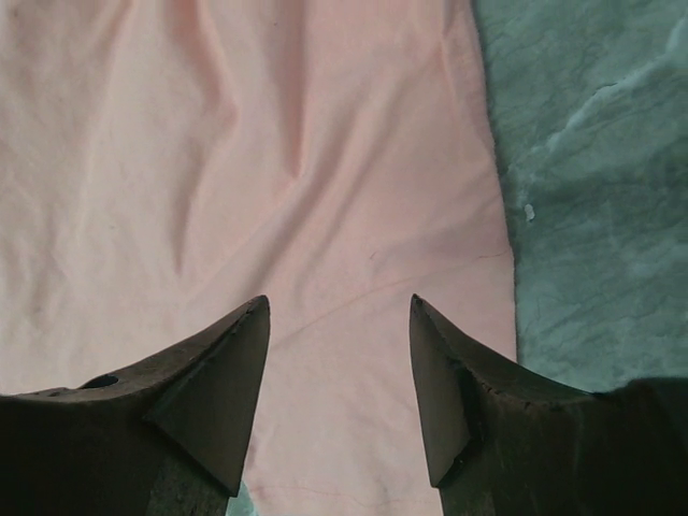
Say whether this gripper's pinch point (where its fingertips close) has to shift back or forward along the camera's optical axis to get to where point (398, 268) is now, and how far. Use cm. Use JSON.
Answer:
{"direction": "forward", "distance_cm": 6.9}

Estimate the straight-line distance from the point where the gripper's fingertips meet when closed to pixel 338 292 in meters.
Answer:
0.08

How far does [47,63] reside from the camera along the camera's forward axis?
255 millimetres

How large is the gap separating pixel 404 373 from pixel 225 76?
186mm

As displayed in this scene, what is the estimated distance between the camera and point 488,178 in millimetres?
193

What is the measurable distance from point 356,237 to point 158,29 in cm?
15.5

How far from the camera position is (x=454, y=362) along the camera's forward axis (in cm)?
8.8

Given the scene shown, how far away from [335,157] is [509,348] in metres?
0.13

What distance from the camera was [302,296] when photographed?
242 mm

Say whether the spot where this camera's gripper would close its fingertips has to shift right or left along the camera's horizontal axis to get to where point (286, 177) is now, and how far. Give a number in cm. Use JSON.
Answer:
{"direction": "left", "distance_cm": 3.0}

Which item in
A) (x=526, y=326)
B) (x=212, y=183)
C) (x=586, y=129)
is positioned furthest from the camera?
(x=212, y=183)

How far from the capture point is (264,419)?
0.906 ft

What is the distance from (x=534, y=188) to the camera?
18.8cm

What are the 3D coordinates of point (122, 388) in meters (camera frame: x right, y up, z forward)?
(-0.040, -0.023, 0.072)

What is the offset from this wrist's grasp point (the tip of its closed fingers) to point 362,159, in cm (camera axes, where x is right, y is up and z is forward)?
(1.0, 6.6, 6.0)

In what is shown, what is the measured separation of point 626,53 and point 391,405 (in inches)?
7.95

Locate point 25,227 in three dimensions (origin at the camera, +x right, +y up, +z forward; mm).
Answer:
(-236, 21, 301)

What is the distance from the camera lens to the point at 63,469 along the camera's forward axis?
5.1 centimetres

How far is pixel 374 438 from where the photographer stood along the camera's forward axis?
0.827ft

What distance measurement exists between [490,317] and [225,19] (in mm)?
201

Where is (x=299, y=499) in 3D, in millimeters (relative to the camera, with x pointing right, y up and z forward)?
(-37, -166, 286)

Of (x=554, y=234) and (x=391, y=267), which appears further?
(x=391, y=267)

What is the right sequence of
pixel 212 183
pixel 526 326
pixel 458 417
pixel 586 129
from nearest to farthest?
pixel 458 417
pixel 586 129
pixel 526 326
pixel 212 183

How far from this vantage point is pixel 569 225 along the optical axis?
18.7cm

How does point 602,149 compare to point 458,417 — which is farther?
point 602,149

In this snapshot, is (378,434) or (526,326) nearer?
(526,326)

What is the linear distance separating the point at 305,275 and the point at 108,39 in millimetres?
175
